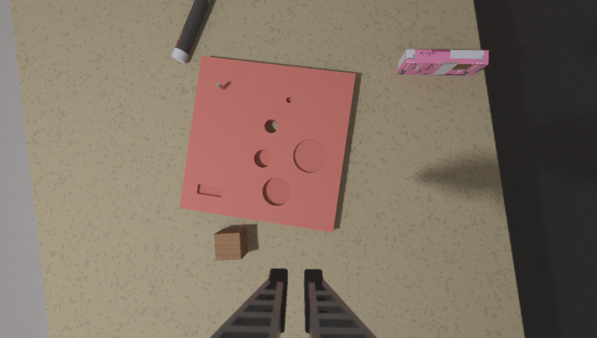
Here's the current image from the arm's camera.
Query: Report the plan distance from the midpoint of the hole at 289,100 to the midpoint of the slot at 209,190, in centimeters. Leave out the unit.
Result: 14.0
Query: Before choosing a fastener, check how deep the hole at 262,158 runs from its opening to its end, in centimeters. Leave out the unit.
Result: 1.0
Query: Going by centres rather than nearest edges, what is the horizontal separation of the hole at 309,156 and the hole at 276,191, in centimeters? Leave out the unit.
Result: 5.6
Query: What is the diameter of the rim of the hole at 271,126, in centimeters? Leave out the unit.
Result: 1.6
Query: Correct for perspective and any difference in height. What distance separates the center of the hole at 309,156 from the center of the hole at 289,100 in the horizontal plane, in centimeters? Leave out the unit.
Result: 6.8
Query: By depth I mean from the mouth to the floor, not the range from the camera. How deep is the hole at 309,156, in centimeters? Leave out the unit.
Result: 0.4
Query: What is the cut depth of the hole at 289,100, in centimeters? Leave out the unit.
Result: 0.6
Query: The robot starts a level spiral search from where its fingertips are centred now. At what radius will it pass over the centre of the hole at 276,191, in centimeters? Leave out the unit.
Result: 4.9
